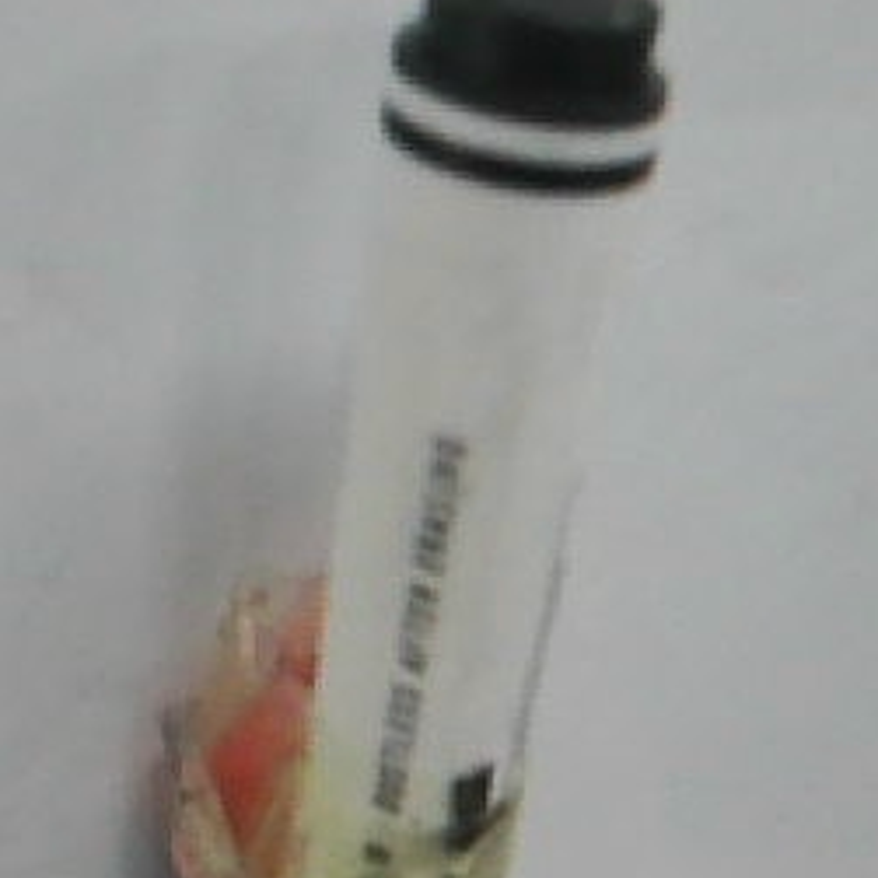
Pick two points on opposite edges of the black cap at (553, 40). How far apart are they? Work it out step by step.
True size ≈ 1.2 cm
Edge pixels: (424, 15), (651, 60)
Apparent size = √((651 - 424)² + (60 - 15)²) = 231 px
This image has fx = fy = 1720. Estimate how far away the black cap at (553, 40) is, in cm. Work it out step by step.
Depth = focal length · true size / apparent size = 1720 · 1.2 / 231 = 8.9 cm
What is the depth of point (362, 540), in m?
0.108
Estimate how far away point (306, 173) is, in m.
0.111
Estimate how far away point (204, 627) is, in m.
0.131
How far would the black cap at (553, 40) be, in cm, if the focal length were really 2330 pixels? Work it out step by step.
Depth = focal length · true size / apparent size = 2330 · 1.2 / 231 = 12.1 cm
